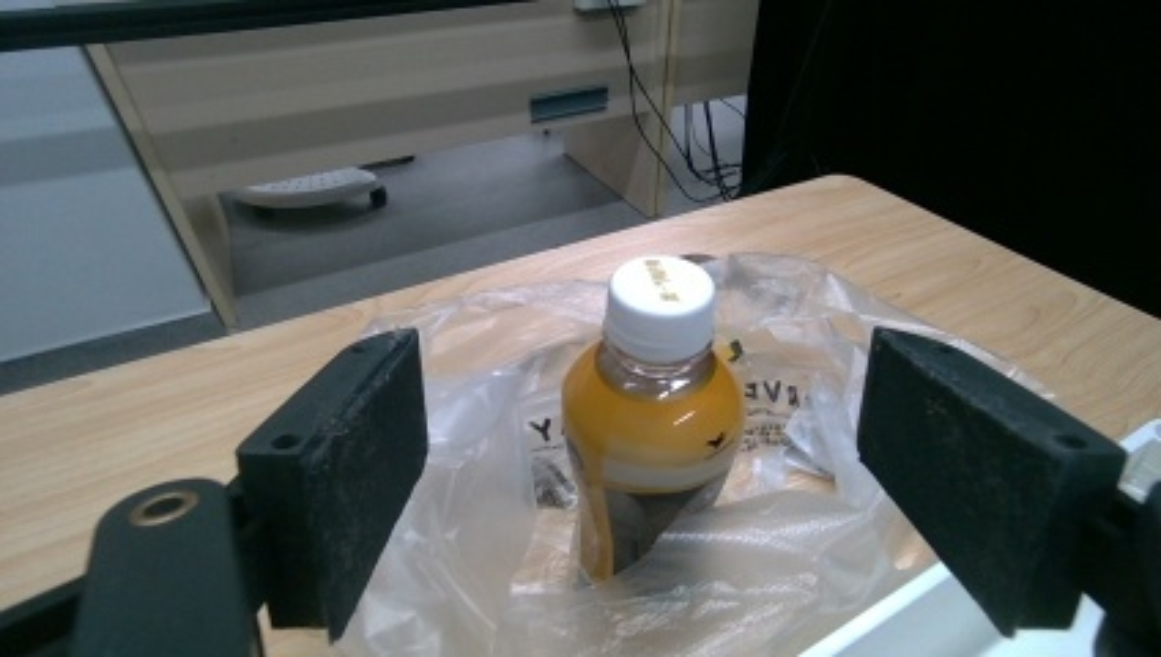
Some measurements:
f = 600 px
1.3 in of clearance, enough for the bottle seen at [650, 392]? no
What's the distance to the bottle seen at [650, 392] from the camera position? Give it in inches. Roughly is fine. 7 in
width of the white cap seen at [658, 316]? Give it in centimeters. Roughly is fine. 3 cm
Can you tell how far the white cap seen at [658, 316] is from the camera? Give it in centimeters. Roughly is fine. 15 cm
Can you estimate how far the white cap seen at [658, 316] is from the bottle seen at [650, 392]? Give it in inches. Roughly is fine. 1 in
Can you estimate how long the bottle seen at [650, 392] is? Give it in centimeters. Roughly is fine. 8 cm
